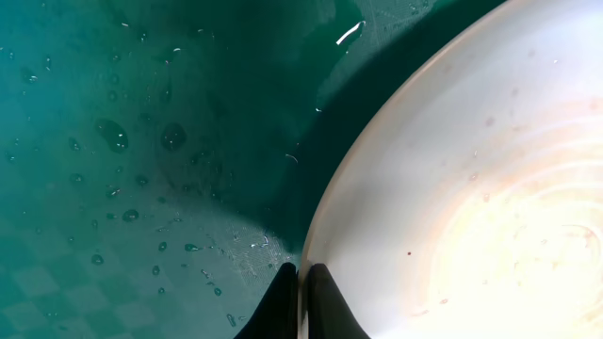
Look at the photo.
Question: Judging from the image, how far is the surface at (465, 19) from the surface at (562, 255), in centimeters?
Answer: 9

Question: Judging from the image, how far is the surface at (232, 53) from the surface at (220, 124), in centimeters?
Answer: 2

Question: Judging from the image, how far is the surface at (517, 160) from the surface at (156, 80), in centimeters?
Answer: 11

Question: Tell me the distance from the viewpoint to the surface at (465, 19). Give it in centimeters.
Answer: 8

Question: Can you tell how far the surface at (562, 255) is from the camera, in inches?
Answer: 4

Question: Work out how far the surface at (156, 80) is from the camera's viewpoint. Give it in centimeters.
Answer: 8

